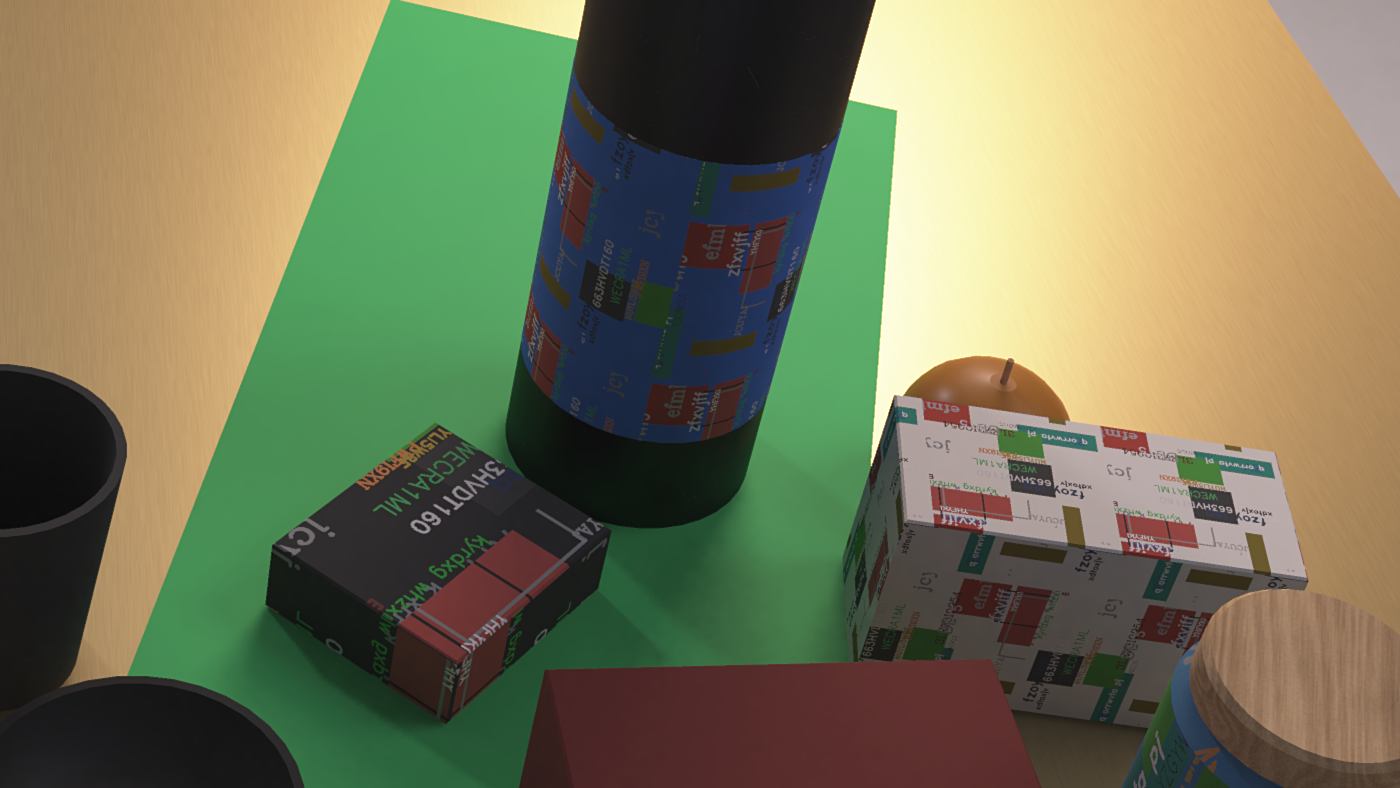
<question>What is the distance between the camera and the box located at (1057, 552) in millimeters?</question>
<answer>roughly 787mm</answer>
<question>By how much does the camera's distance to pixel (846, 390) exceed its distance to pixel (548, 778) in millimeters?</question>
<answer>roughly 248mm</answer>
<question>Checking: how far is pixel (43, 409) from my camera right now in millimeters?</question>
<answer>roughly 750mm</answer>
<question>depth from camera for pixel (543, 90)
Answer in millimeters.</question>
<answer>roughly 1060mm</answer>
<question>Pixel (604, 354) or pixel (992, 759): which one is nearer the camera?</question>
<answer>pixel (992, 759)</answer>
